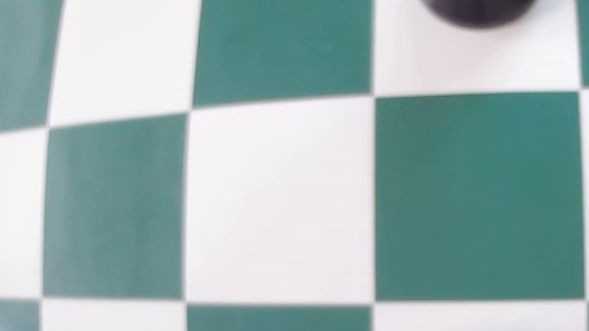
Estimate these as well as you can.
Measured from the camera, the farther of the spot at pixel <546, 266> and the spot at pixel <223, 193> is the spot at pixel <223, 193>.
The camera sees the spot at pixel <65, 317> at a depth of fifteen centimetres.
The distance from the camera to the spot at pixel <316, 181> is fourteen centimetres.
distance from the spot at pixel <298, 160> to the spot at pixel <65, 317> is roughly six centimetres
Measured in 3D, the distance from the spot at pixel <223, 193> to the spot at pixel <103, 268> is three centimetres.
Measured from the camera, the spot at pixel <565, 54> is thirteen centimetres away.
